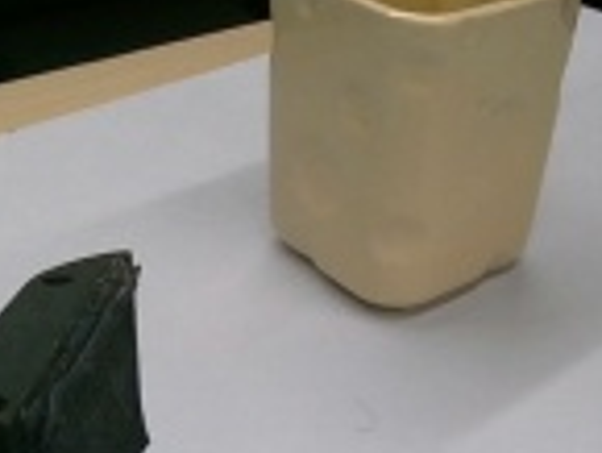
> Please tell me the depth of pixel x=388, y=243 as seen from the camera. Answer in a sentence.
From the lens, pixel x=388, y=243 is about 302 millimetres away.
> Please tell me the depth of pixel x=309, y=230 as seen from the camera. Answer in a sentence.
From the lens, pixel x=309, y=230 is about 331 millimetres away.
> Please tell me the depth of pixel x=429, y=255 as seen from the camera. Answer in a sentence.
From the lens, pixel x=429, y=255 is about 306 millimetres away.
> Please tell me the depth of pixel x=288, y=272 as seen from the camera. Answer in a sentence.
From the lens, pixel x=288, y=272 is about 346 millimetres away.
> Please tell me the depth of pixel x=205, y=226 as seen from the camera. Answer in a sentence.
From the lens, pixel x=205, y=226 is about 372 millimetres away.
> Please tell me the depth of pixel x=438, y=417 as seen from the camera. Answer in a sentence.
From the lens, pixel x=438, y=417 is about 279 millimetres away.
